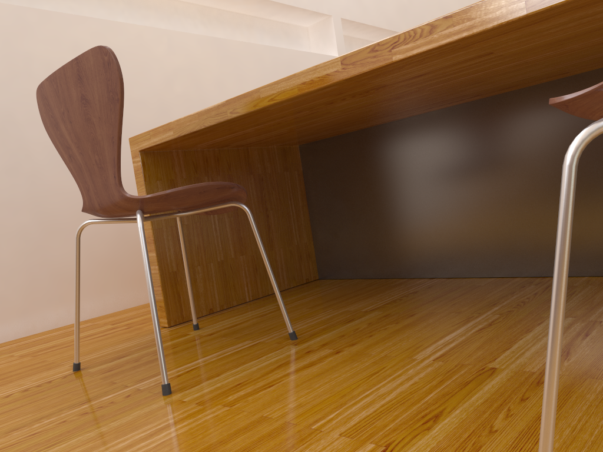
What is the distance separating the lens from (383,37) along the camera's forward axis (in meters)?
3.97

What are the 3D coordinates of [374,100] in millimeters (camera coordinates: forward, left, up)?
(1353, -190, 324)

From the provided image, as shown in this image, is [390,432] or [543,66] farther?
[543,66]

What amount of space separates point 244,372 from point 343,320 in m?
0.40

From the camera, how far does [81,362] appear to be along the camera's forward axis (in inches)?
53.8

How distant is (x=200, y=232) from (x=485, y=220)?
3.03ft

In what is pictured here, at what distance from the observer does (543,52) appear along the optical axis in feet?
3.54

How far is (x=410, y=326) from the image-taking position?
123 cm

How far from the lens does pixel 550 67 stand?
4.12 ft

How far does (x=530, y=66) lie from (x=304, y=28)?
2478 millimetres

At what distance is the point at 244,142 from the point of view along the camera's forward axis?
1777 mm

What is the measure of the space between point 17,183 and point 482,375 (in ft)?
5.66

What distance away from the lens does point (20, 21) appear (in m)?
1.94

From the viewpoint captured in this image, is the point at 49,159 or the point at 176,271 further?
the point at 49,159

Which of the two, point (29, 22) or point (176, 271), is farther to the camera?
point (29, 22)

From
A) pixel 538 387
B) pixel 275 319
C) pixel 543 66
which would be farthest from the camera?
pixel 275 319

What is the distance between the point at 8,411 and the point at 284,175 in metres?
1.27

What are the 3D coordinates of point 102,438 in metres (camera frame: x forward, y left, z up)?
(0.84, 0.32, -0.34)

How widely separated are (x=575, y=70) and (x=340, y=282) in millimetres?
1066

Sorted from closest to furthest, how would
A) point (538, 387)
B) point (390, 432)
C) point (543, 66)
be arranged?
point (390, 432) < point (538, 387) < point (543, 66)

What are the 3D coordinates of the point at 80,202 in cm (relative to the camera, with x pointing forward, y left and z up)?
(205, 87, 9)

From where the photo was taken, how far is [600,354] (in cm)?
88

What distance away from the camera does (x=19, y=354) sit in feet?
5.18
